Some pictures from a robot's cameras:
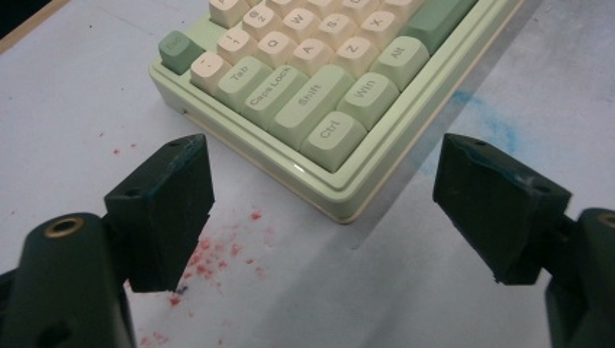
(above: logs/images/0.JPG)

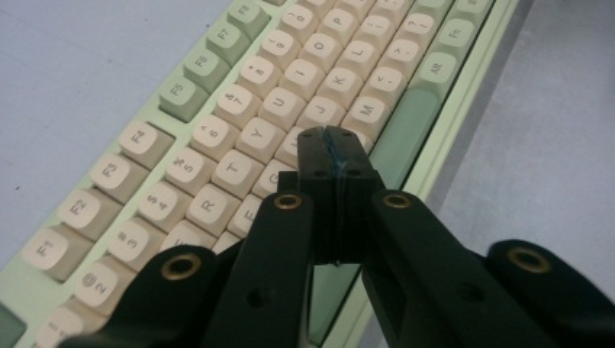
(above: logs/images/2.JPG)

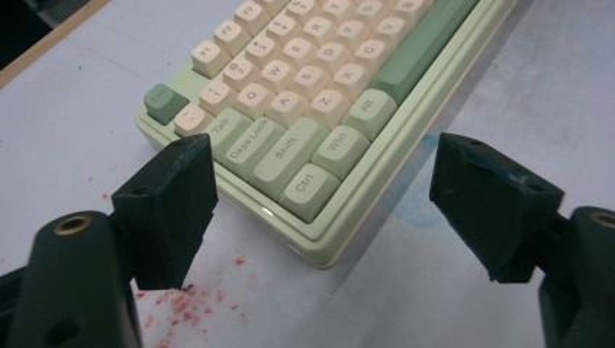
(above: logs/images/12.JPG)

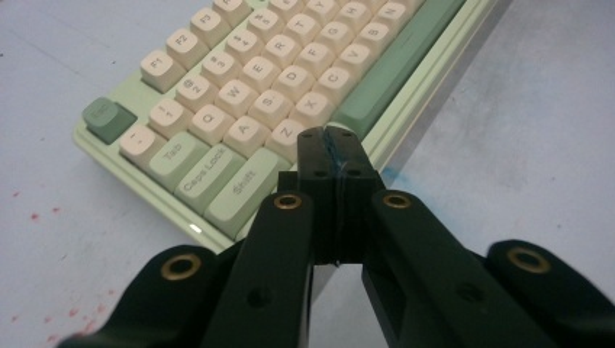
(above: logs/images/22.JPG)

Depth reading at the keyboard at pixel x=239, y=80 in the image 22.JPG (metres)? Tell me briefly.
I'd say 0.165 meters.
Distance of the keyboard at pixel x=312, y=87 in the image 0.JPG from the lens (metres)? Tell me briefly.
The camera is 0.135 meters from the keyboard at pixel x=312, y=87 in the image 0.JPG.
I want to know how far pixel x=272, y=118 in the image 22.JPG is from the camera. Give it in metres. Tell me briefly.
0.150 meters.
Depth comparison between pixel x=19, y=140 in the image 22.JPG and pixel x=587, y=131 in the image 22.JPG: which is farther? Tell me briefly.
Pixel x=19, y=140 in the image 22.JPG is more distant.
